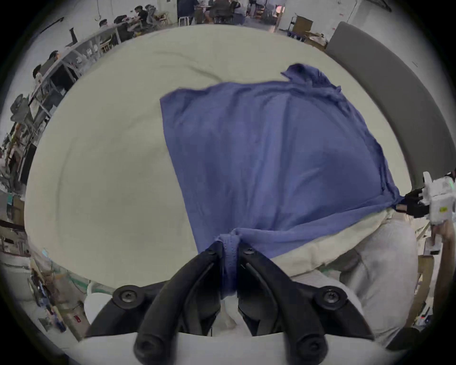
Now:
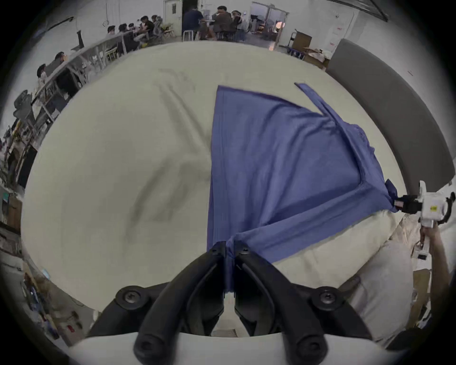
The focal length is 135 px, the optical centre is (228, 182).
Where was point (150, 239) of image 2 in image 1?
[132, 191]
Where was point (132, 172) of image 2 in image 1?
[122, 136]
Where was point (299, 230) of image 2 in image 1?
[283, 183]
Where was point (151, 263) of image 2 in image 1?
[131, 215]
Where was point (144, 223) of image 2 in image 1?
[128, 177]
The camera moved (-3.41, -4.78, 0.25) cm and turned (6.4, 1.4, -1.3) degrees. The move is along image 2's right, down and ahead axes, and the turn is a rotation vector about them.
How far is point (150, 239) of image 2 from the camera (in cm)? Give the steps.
Same point in image 1: (132, 191)
Lens distortion: too large to triangulate
Estimated depth ≈ 14.7 cm
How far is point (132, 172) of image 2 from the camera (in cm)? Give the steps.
Same point in image 1: (122, 136)
Lens distortion: too large to triangulate
Estimated depth ≈ 17.9 cm
